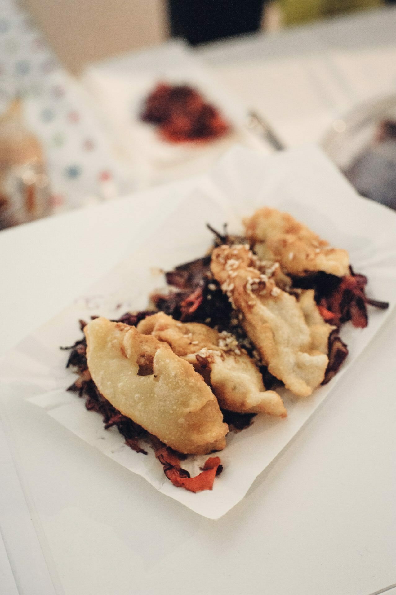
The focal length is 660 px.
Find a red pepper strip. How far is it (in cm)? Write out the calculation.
Location: (184, 475)
Edge pixels: (155, 456), (214, 480)
Size in pixels = √((214 − 155)² + (480 − 456)²) = 64 px
Real size ≈ 2.8 cm
Distance from the camera = focal length × real size / size in pixels = 660 × 2.8 / 64 = 28.9 cm
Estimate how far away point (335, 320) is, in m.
0.336
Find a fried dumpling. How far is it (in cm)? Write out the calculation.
Location: (270, 319)
Edge pixels: (221, 245), (315, 386)
Size in pixels = √((315 − 221)² + (386 − 245)²) = 169 px
Real size ≈ 8.3 cm
Distance from the camera = focal length × real size / size in pixels = 660 × 8.3 / 169 = 32.4 cm
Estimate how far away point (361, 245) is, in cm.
36.0
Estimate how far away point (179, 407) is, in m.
0.295
